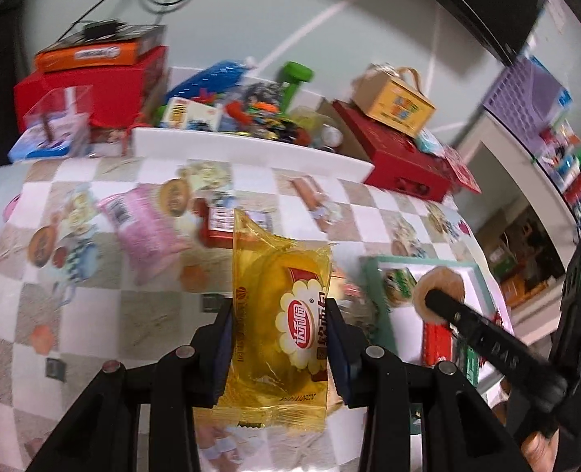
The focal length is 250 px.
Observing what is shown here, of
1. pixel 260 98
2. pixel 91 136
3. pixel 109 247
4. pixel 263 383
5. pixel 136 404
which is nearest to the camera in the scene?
pixel 136 404

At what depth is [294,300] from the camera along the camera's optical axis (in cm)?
10.5

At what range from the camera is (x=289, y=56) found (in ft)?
1.631

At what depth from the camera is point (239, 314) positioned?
111mm

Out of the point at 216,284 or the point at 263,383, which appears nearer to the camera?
the point at 263,383

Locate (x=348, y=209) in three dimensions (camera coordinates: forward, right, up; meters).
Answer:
(0.374, 0.089, 0.040)

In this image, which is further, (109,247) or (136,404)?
(109,247)

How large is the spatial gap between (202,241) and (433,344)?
317 millimetres

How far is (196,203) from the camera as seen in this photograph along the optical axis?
275 mm

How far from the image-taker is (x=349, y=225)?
35.8cm

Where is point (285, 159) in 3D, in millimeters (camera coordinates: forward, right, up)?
(375, -7, 118)

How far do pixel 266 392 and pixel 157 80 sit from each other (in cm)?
56.0

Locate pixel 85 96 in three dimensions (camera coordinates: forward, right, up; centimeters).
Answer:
(27.0, -34.5, 24.6)

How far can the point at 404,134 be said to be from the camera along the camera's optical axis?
65.2 centimetres

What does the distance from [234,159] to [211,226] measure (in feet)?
0.484

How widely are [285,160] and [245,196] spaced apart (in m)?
0.107

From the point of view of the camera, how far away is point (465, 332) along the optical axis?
0.124 m

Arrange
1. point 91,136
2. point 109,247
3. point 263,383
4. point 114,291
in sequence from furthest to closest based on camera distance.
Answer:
point 91,136 > point 109,247 > point 114,291 > point 263,383

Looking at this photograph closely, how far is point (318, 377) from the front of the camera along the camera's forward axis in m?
0.100

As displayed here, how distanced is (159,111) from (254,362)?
0.467m

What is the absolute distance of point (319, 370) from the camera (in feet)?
0.329

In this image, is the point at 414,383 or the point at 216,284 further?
the point at 216,284

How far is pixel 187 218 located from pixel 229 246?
0.195 ft
